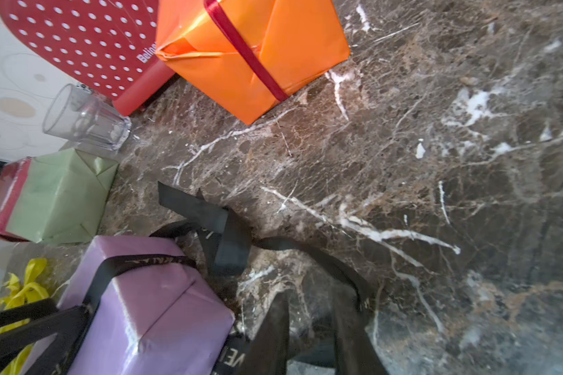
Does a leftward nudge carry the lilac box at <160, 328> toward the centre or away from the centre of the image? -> Away from the centre.
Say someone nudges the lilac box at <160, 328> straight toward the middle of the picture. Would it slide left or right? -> Right.
